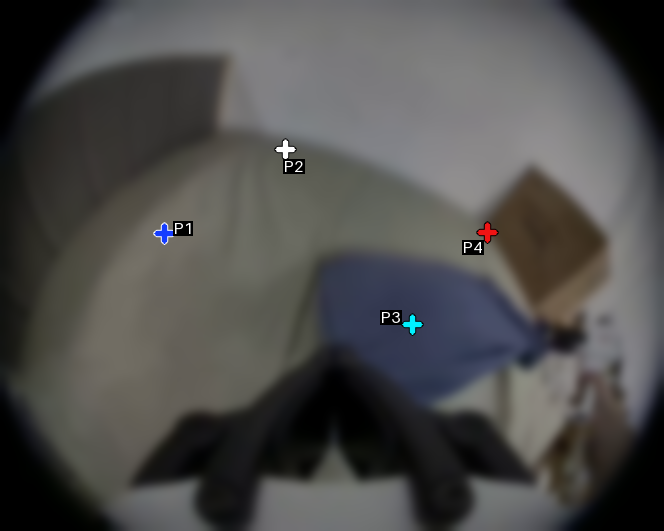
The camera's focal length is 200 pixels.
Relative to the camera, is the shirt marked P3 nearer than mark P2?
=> Yes.
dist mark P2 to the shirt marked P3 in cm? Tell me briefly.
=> 57.7 cm
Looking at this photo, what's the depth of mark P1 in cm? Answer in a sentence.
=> I'd say 23.7 cm.
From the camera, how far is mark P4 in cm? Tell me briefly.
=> 69.7 cm or so.
